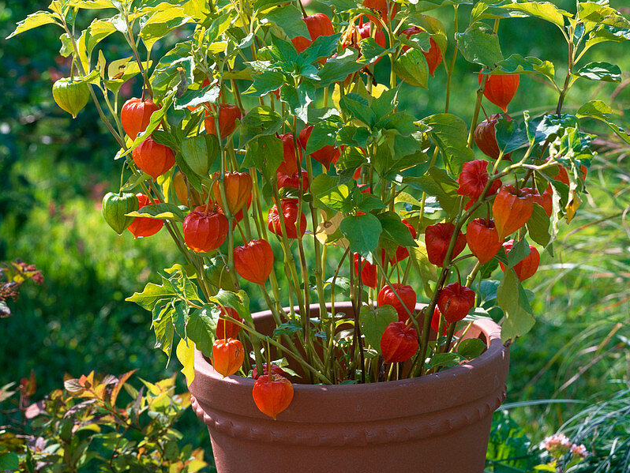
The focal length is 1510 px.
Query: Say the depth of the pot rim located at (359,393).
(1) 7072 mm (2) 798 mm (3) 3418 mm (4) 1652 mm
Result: 4
